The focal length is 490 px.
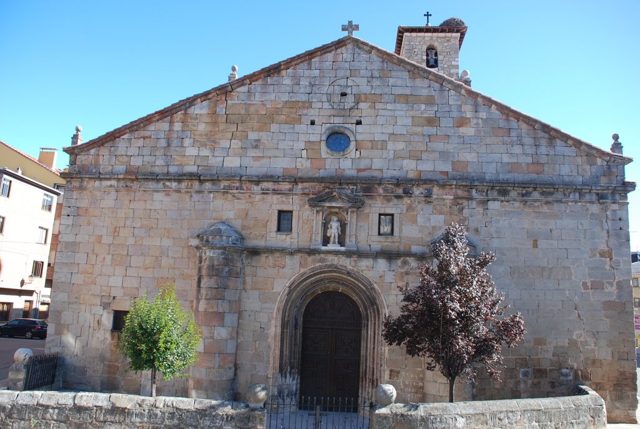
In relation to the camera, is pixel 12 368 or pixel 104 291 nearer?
pixel 12 368

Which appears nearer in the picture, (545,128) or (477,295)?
(477,295)

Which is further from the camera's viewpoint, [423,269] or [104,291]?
[104,291]

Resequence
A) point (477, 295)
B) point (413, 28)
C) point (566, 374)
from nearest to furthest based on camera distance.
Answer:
1. point (477, 295)
2. point (566, 374)
3. point (413, 28)

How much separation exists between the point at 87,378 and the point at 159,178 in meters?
5.50

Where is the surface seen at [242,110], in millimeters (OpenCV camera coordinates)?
(-2174, -2898, 13555)

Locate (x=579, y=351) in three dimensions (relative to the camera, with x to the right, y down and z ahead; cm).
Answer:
(637, 338, 1193)

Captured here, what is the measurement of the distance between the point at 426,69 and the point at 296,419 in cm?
959

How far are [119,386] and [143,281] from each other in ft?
8.79

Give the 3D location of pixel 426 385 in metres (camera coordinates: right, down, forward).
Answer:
(2.57, 4.13, 11.70)

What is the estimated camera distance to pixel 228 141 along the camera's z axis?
13359 millimetres

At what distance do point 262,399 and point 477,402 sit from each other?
388 cm

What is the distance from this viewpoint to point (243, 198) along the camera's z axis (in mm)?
12961

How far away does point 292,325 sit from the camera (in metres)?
12.4

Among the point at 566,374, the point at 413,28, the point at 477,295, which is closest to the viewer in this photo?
the point at 477,295

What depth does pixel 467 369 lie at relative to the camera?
1018cm

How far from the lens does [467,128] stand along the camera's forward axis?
13.1 metres

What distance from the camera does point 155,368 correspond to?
10258mm

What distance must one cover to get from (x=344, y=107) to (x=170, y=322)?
7.25m

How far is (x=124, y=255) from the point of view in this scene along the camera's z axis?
42.7ft

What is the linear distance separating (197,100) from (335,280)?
20.8ft

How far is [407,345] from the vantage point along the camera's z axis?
10.4 meters

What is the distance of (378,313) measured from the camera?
40.2ft
